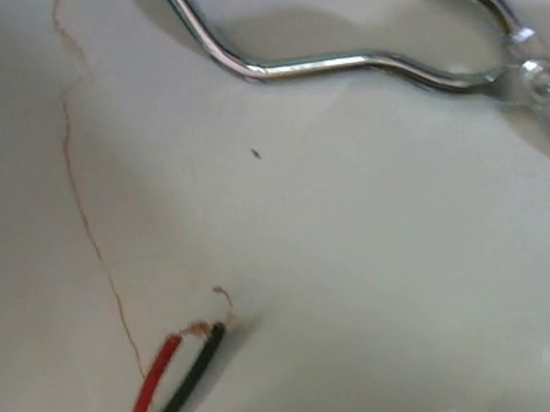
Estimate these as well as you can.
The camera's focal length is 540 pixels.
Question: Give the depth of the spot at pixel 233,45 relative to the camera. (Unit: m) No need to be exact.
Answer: 0.11 meters.

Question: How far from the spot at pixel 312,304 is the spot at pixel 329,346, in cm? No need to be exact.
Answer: 1 centimeter.

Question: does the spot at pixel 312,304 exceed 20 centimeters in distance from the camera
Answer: No.

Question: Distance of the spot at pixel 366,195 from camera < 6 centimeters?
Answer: No.

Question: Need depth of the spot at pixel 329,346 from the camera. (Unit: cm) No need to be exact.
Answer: 11 centimeters.

